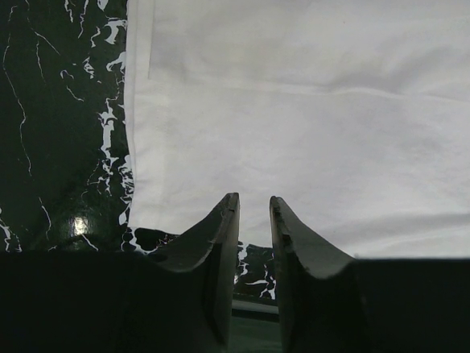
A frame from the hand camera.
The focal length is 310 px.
### The white fabric at (344, 91) - right of the hand or not?
yes

### Along the approach vector, what's the offset from the TCP to the white fabric at (344, 91)? A rough figure will do.
3 inches

